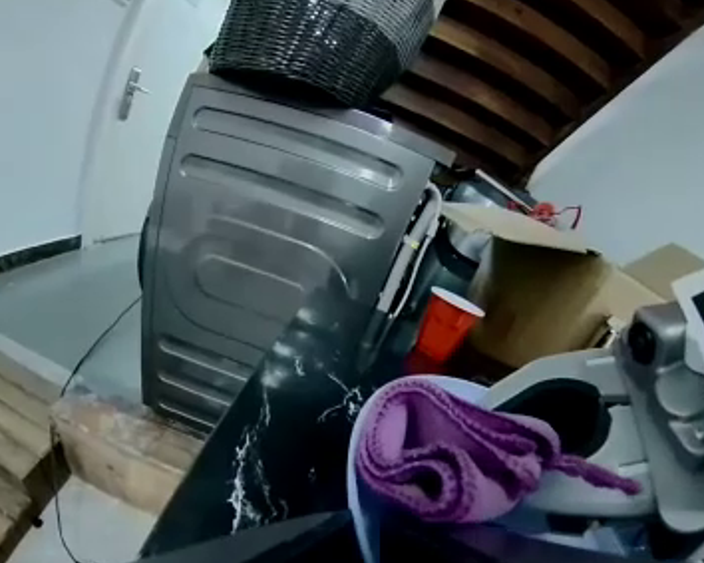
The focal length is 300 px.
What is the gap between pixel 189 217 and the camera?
1.918ft

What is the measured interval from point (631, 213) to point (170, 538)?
1788 millimetres

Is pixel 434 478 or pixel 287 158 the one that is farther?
pixel 287 158

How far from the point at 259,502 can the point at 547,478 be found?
0.124 meters

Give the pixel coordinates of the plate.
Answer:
(380, 526)

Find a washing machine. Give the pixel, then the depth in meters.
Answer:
[255, 257], 0.598 meters

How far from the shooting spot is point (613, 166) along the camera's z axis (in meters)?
1.366

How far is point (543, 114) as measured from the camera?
1.743m

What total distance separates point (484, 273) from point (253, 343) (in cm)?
67.5

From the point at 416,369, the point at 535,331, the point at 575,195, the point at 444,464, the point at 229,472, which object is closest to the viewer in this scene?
the point at 444,464

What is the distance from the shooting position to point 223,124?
0.547m

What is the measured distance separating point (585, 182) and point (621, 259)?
721 mm

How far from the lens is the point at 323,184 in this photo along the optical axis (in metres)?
0.566

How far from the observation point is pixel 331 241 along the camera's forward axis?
23.14 inches

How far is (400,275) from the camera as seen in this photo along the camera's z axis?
1.975ft

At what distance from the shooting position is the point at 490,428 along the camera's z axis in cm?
8.4

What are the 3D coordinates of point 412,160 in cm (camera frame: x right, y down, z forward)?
(10.7, -22.4, 55.0)

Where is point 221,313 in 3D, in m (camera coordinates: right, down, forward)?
(-0.281, 0.060, 0.625)

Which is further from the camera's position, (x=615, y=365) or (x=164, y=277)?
(x=164, y=277)
